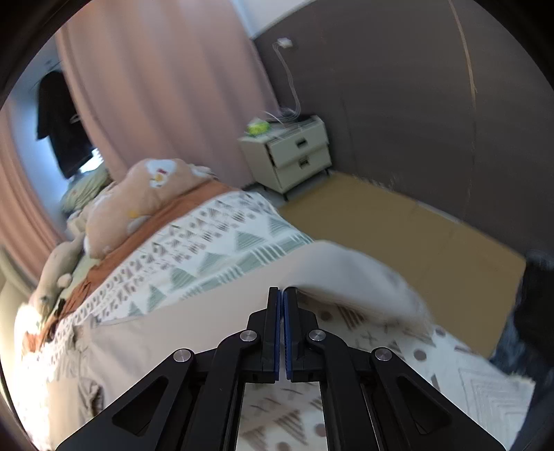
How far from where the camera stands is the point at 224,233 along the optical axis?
47.4 centimetres

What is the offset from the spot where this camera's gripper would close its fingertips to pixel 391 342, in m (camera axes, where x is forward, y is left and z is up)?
(0.075, -0.129, -0.084)

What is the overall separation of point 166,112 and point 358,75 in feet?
3.70

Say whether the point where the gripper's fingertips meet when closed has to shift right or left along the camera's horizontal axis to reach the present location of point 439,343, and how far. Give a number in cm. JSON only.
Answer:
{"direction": "right", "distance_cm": 19.0}

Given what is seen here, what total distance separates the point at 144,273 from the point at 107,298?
181mm

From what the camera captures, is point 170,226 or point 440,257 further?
point 440,257

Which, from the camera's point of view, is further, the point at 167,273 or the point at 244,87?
the point at 244,87

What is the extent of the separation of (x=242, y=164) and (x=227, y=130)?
0.27 metres

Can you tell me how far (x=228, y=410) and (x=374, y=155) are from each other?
1238 millimetres

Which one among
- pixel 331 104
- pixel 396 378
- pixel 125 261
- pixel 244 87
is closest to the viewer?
pixel 396 378

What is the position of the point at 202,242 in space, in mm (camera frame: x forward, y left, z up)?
(476, 183, -8)

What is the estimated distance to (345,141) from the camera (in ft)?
3.77

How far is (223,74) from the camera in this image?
107.3 cm

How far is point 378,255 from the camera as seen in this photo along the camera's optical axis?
82.1 centimetres

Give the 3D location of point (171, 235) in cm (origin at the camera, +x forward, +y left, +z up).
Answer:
(55.3, 31.0, 1.2)

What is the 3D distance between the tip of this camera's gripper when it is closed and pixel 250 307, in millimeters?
198

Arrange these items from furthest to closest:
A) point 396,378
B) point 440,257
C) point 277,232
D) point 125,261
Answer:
1. point 440,257
2. point 125,261
3. point 277,232
4. point 396,378

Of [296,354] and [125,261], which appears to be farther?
[125,261]

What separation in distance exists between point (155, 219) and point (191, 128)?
2.583ft

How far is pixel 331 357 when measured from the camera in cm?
6.5

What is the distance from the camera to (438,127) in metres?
0.61

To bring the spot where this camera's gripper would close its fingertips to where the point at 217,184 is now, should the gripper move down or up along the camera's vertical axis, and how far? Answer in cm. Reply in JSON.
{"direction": "up", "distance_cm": 24.2}

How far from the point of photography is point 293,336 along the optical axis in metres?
0.08

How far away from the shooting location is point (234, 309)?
316mm

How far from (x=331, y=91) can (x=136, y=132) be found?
1.20 meters

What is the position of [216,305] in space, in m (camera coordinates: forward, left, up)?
(0.330, 0.105, -0.110)

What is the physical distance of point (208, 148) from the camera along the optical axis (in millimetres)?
1270
